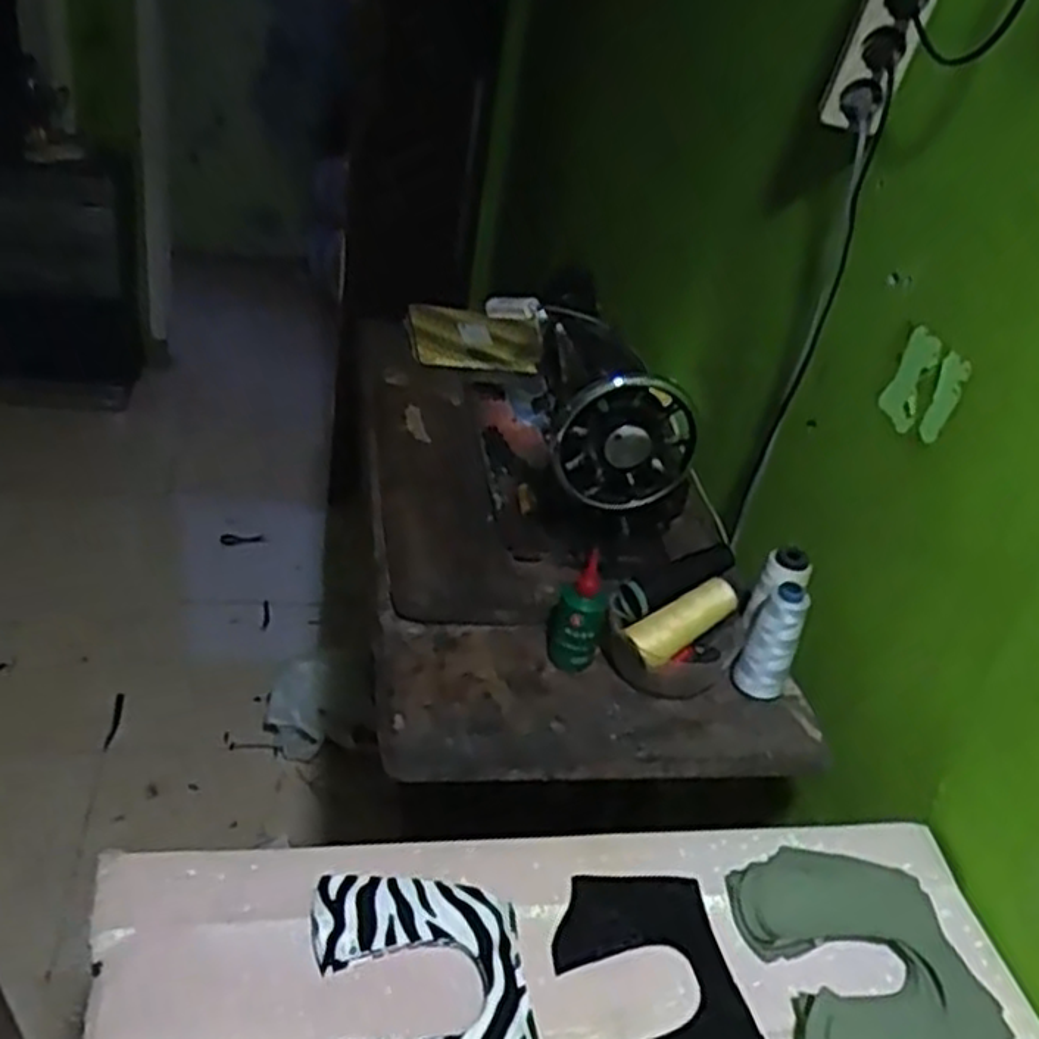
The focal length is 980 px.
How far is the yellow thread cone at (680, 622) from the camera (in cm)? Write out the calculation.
Edge pixels: (637, 651), (736, 593)
Actual span ≈ 10.3 cm
Span in pixels = √((736 - 637)² + (651 - 593)²) = 115 px
Depth = focal length · actual span / span in pixels = 980 · 10.3 / 115 = 87.8 cm
